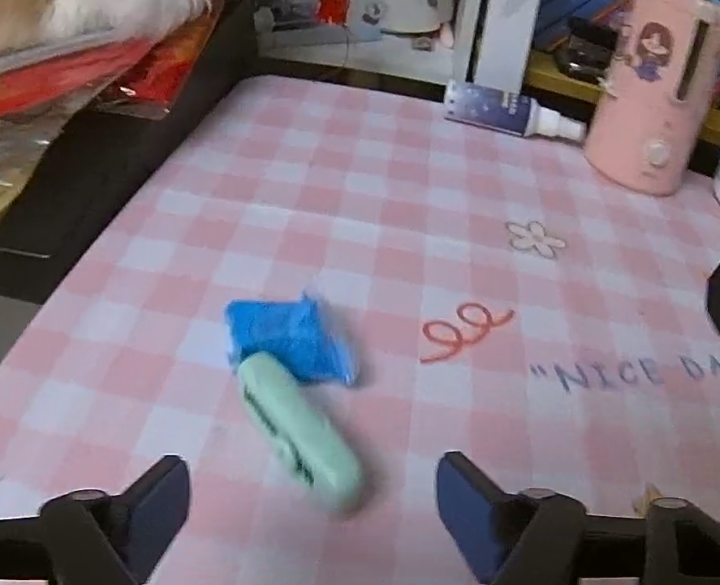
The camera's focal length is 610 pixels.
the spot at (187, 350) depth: 26.0 centimetres
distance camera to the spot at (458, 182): 40.1 centimetres
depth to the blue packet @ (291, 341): 24.4 centimetres
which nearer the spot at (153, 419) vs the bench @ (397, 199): the spot at (153, 419)
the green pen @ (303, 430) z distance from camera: 21.0 centimetres
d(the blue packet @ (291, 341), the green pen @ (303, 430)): 4.5 centimetres
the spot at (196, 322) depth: 27.5 centimetres
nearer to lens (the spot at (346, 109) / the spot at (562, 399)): the spot at (562, 399)
